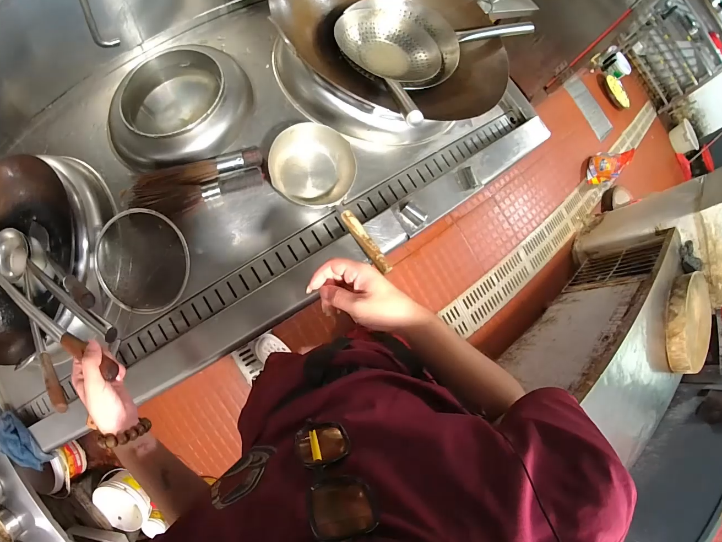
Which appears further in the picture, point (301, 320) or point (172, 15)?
point (301, 320)

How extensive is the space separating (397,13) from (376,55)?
0.526 ft

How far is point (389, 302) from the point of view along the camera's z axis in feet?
1.335

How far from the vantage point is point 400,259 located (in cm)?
152.5

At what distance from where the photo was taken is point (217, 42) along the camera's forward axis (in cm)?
70.0

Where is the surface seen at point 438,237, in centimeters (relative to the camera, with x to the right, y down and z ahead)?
(37.8, -15.4, 159.7)

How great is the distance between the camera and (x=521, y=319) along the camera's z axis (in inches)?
64.17

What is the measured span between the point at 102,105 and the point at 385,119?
745 millimetres

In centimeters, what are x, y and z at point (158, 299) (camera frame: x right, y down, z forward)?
(-42.0, 6.5, 61.5)

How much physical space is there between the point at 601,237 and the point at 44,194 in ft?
8.185

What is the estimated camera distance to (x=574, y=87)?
2.212 meters

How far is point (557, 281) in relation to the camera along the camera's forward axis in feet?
5.621

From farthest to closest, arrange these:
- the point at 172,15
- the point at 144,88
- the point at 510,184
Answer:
the point at 510,184 → the point at 172,15 → the point at 144,88

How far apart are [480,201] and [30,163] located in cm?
185.9

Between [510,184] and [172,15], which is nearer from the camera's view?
[172,15]

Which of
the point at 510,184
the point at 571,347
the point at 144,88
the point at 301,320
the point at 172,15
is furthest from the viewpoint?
the point at 510,184

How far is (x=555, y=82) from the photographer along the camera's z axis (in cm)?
161.8

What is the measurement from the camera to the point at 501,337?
156.5 centimetres

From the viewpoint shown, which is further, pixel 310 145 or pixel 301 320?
pixel 301 320

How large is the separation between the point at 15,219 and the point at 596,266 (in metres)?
2.400

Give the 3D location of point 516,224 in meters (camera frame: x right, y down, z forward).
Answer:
(0.904, -0.251, 1.786)

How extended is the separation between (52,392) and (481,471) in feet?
1.911

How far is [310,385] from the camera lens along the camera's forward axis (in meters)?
0.412
